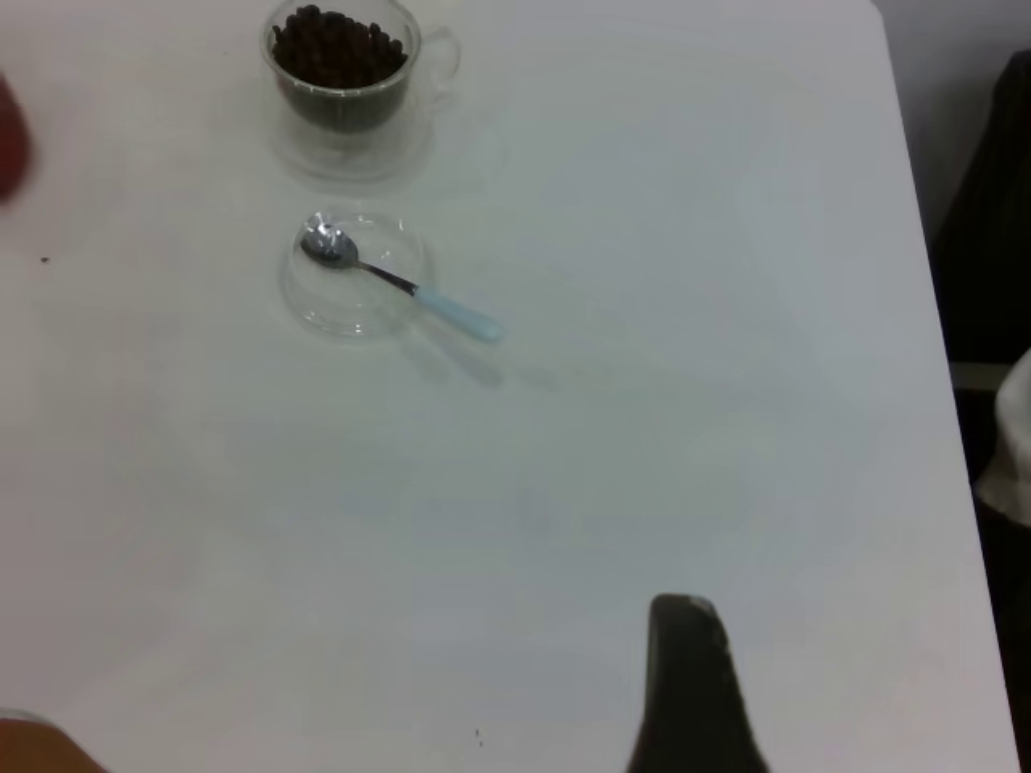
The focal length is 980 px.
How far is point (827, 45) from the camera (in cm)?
69.6
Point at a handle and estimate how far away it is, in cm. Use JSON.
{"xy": [485, 329], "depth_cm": 52.7}
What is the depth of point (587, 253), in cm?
58.5
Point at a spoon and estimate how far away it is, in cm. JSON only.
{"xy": [327, 245], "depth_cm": 56.0}
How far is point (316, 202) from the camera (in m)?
0.58
